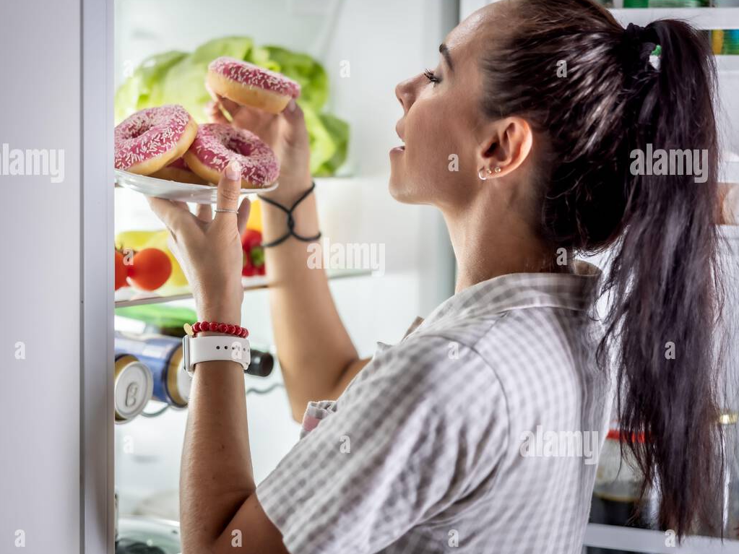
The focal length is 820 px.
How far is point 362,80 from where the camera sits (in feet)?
4.24

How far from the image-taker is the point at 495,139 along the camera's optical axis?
754mm

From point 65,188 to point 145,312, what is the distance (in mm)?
430

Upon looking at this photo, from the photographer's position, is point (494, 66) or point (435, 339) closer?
point (435, 339)

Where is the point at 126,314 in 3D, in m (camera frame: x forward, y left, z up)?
(1.11, 0.33, -0.05)

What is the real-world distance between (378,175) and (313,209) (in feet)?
0.39

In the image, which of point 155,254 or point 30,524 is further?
point 155,254

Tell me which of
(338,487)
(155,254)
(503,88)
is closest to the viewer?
(338,487)

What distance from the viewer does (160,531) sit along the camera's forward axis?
1.13m

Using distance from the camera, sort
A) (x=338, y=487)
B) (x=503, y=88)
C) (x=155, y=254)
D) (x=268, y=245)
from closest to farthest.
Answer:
(x=338, y=487) → (x=503, y=88) → (x=155, y=254) → (x=268, y=245)

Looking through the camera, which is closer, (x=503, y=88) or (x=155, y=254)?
(x=503, y=88)

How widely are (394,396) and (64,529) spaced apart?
33cm

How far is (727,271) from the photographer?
3.25 ft

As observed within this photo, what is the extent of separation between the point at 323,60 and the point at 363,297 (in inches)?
15.1

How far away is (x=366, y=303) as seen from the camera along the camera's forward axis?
53.3 inches

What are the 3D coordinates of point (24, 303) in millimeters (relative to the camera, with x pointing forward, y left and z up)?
(690, 294, -22)

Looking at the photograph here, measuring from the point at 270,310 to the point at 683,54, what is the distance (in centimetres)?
72

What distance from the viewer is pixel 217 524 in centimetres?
71

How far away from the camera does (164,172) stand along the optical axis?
854 millimetres

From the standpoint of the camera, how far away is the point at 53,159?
2.28ft

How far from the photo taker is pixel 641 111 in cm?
74

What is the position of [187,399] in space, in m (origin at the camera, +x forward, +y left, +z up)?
(1.00, 0.22, -0.15)

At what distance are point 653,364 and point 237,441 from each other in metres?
0.39
